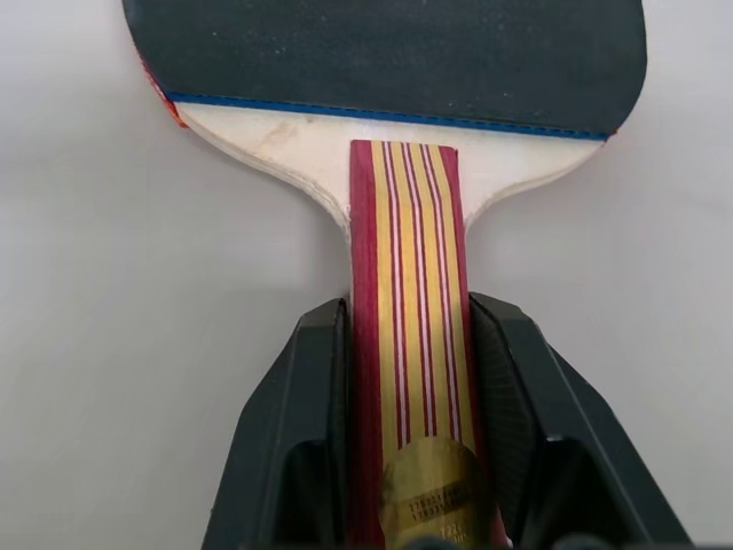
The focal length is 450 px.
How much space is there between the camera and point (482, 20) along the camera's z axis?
4.61 inches

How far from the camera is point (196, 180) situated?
4.34 inches

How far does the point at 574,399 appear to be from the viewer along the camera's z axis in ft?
0.207

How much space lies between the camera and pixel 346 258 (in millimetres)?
109

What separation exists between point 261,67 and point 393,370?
7.4 centimetres

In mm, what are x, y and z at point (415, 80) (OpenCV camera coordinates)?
(14, -47, 110)

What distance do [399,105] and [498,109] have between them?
25 mm

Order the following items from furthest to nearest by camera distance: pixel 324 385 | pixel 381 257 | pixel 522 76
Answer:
pixel 522 76, pixel 381 257, pixel 324 385

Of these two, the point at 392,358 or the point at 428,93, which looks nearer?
the point at 392,358

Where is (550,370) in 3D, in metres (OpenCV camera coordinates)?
(0.028, 0.014, 0.066)

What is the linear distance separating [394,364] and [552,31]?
0.332ft

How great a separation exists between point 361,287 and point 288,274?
0.090ft

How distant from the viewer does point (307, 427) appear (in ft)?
0.198

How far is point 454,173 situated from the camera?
4.00 inches

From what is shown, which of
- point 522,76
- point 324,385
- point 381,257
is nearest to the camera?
point 324,385

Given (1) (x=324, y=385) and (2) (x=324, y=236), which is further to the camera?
(2) (x=324, y=236)

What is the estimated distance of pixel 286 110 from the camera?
0.104 meters

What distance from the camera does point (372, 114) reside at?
0.107 meters

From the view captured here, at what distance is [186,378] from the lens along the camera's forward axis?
0.304ft

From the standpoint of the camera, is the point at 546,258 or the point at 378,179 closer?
the point at 378,179

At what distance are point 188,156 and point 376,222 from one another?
0.179 ft

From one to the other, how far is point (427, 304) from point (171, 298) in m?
0.056

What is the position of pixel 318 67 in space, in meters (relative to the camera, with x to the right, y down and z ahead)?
(-0.009, -0.049, 0.106)
